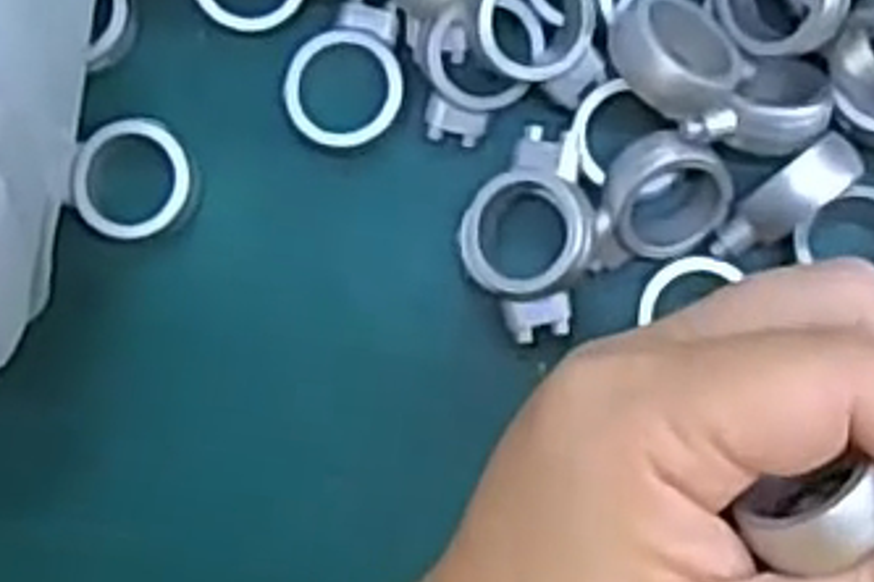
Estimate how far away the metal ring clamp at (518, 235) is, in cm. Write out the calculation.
Opposite edges: (566, 139), (511, 340)
Actual size ≈ 4.3 cm
Apparent size = sqrt((566 - 511)^2 + (340 - 139)^2) = 208 px
Focal length ≈ 1480 px
Depth = focal length * actual size / apparent size = 1480 * 4.3 / 208 = 30.6 cm
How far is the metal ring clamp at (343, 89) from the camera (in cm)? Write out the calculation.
Opposite edges: (344, 5), (344, 154)
Actual size ≈ 3.2 cm
Apparent size = 154 - 5 = 149 px
Depth = focal length * actual size / apparent size = 1480 * 3.2 / 149 = 31.8 cm
